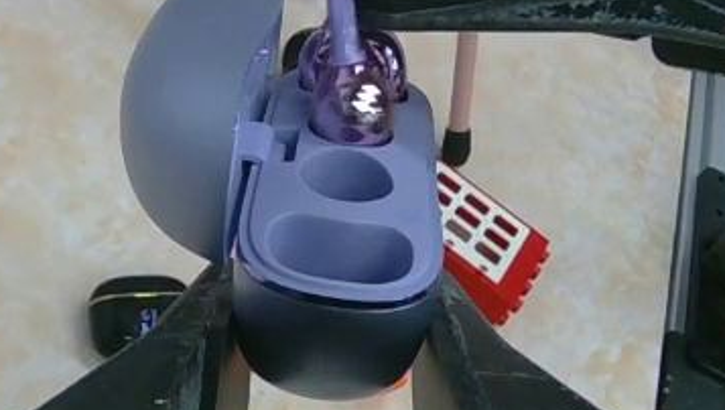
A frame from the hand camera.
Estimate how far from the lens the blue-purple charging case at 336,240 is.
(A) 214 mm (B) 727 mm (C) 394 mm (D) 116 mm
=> D
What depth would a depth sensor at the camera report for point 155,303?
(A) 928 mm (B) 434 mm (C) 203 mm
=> B
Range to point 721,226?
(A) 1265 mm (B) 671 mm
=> B
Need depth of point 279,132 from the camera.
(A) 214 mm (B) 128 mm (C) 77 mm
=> B
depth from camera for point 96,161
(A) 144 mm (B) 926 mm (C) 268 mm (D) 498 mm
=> D
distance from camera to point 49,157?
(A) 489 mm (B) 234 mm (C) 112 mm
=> A
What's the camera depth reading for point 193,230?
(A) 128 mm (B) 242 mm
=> A
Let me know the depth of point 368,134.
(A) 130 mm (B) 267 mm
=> A
